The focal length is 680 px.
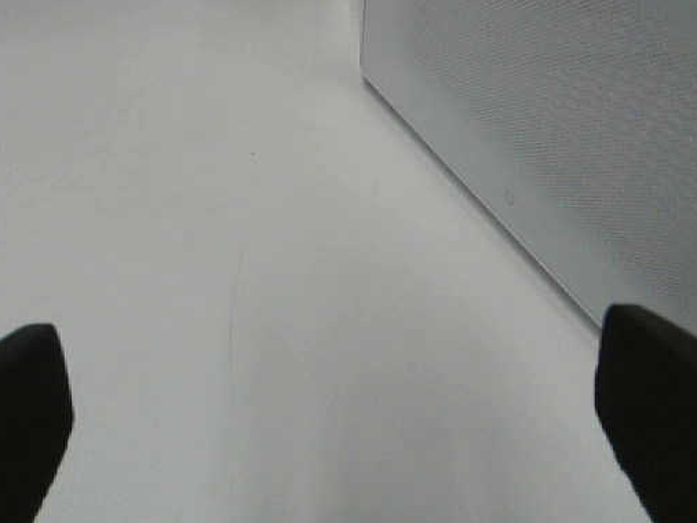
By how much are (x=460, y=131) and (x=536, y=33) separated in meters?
0.11

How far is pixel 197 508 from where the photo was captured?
13.74 inches

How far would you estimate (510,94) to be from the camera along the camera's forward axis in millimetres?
386

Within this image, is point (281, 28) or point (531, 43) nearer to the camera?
point (531, 43)

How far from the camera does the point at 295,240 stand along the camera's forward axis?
1.474 ft

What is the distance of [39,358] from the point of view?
11.0 centimetres

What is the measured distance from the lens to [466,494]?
14.04 inches

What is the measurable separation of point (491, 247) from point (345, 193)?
0.11 metres

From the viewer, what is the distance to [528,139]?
0.39m

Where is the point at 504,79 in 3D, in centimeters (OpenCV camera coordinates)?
(8.9, -10.4, 38.5)

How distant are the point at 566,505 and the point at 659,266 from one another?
0.420 ft

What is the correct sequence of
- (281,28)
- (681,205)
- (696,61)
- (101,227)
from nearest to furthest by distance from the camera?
(696,61)
(681,205)
(101,227)
(281,28)

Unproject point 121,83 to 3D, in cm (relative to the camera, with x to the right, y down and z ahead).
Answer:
(-18.3, -14.4, 53.9)

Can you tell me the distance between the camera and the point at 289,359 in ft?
1.30

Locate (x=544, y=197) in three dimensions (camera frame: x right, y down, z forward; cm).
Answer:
(11.5, -3.8, 40.0)

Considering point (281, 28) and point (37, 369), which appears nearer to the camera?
point (37, 369)

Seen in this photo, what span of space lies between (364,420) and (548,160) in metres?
0.18

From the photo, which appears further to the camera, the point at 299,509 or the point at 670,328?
the point at 299,509

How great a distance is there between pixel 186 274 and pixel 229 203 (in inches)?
2.49

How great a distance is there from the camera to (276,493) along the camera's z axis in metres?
0.35

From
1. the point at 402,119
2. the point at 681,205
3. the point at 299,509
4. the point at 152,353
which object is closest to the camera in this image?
the point at 681,205

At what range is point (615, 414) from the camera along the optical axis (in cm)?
12.0

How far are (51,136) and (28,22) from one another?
0.512 feet
